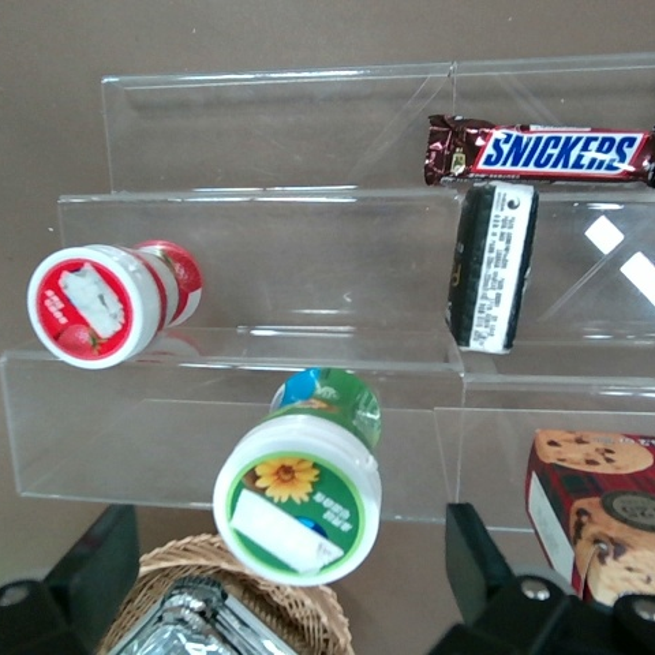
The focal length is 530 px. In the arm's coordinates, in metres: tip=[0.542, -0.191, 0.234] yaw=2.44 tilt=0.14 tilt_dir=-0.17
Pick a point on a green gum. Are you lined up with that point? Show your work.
Green gum: pixel (298, 494)
Spot straight below the gripper: (300, 490)
Error right in the image ~ 0.000 m
Error up in the image ~ -0.001 m
Image right, in the arm's axes = (cos(yaw), sin(yaw)) = (cos(2.44), sin(2.44)) = (-0.764, 0.645)
Image up, in the arm's axes = (-sin(yaw), cos(yaw)) = (-0.645, -0.764)
Move = error right * image right + error up * image up = 0.000 * (-0.764, 0.645) + (-0.001) * (-0.645, -0.764) = (0.001, 0.001) m
Target = tip + move = (0.542, -0.191) + (0.001, 0.001) = (0.543, -0.190) m
Length of the move = sqrt(0.001**2 + 0.001**2) = 0.001 m
Lined up (within 0.02 m)? 0.001 < 0.02, so yes
